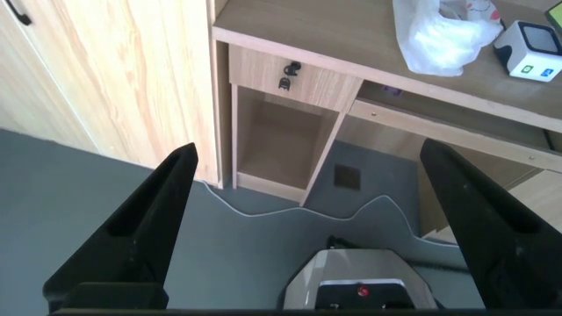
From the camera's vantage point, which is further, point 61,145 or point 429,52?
point 61,145

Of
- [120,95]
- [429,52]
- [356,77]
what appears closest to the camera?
[429,52]

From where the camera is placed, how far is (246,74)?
619 mm

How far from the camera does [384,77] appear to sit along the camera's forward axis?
544 mm

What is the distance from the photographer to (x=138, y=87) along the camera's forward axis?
0.70m

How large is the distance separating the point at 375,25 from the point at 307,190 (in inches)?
21.39

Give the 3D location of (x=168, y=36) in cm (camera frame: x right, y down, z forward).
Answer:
(-22.7, -25.3, 57.1)

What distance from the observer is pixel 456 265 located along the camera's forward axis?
1.03 metres

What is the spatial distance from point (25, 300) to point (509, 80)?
134.5 cm

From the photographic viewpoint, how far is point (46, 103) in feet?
2.79

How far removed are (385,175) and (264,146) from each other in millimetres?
527

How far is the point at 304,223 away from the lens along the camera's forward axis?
1045 millimetres

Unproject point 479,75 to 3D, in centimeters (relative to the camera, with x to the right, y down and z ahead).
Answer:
(40.5, -17.9, 58.1)

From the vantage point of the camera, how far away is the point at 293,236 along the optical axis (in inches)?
39.92

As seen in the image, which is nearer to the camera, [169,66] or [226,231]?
[169,66]

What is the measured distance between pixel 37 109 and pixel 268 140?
0.74 m

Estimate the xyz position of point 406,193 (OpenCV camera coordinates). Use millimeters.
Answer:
(507, 125, 1167)

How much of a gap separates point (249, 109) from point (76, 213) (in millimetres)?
684

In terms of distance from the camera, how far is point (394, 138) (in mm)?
1180

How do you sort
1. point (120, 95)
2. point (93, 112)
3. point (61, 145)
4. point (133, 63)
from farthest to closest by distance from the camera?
point (61, 145), point (93, 112), point (120, 95), point (133, 63)

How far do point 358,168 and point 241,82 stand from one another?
72.5 cm

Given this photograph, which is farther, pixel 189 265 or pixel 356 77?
pixel 189 265

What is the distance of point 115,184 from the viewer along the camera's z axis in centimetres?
103.3
